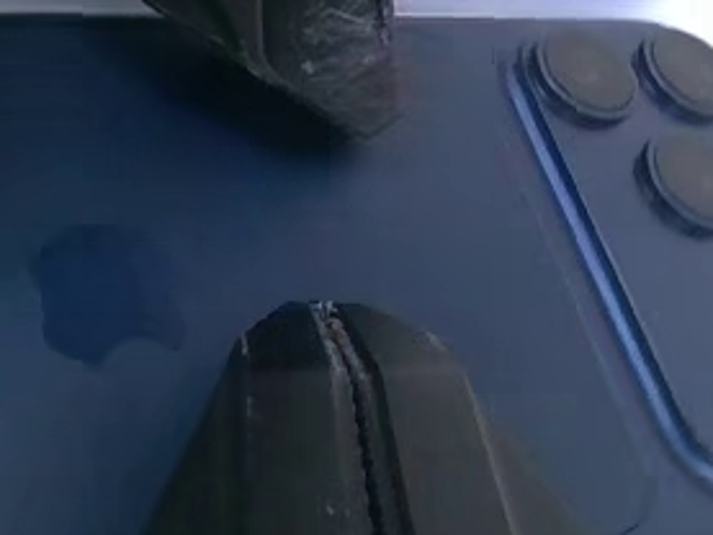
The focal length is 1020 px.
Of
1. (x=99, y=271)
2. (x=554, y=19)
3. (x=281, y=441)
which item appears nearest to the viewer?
(x=281, y=441)

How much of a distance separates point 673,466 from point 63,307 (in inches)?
2.67

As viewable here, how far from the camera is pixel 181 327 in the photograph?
0.10 metres

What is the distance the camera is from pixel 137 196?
0.10m

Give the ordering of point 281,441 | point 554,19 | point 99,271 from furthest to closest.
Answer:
point 554,19 > point 99,271 > point 281,441

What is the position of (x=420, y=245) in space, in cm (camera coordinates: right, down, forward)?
(0.7, -0.2, 11.6)

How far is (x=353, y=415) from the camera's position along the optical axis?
71 mm

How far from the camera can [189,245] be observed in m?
0.10

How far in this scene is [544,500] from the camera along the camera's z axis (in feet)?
0.23

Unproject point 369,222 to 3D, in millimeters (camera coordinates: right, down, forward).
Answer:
(1, -5, 115)

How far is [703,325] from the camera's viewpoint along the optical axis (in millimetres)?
126

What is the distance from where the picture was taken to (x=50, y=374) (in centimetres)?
9.1

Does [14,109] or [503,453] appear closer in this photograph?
[503,453]

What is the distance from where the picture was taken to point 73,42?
10.9cm

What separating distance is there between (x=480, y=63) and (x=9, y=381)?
2.98 inches

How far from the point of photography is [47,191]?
9.9 cm

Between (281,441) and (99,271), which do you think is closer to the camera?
(281,441)

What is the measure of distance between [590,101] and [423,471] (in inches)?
3.18

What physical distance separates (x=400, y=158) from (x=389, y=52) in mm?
13

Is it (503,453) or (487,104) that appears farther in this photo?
(487,104)

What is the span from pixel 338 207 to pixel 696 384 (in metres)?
0.05

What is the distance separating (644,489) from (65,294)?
0.211 feet

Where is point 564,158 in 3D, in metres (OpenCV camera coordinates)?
(0.026, -0.014, 0.132)
